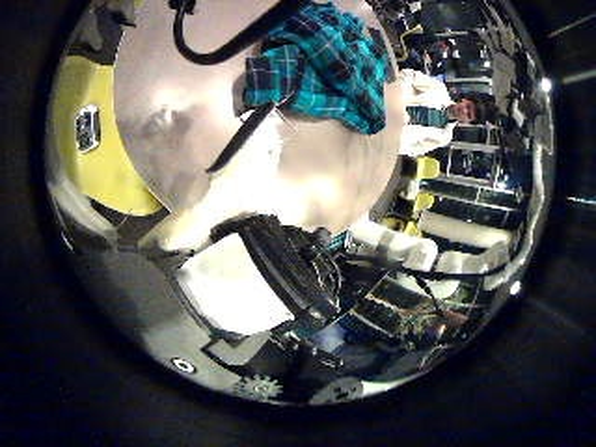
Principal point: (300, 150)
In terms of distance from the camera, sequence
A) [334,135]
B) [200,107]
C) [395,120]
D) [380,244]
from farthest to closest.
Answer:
[395,120], [380,244], [334,135], [200,107]

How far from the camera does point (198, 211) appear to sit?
6.25 inches

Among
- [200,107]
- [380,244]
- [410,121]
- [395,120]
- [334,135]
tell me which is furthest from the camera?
[410,121]

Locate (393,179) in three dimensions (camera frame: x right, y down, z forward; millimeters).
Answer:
(1802, 559, 2367)

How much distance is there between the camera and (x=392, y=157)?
0.499 metres

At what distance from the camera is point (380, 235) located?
1.283 ft

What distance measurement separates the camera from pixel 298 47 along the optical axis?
0.156 m

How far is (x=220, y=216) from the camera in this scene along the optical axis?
177mm

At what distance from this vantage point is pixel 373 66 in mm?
274

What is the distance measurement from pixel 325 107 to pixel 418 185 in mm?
4110

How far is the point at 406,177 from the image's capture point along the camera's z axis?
2.501 meters

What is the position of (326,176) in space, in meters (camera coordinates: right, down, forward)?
(0.056, 0.053, 0.291)

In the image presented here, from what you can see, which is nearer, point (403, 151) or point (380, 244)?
point (380, 244)

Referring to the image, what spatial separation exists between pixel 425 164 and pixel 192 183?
3.560m

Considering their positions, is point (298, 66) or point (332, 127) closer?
point (298, 66)

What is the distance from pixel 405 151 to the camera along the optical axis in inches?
38.52

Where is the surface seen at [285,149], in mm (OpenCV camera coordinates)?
(-23, -1, 231)

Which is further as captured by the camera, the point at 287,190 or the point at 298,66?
the point at 287,190

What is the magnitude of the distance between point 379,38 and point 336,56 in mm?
481

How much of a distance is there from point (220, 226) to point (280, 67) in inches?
9.18

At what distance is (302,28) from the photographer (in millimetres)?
147

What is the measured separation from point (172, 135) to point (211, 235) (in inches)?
6.04

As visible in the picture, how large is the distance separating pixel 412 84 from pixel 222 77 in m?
1.154
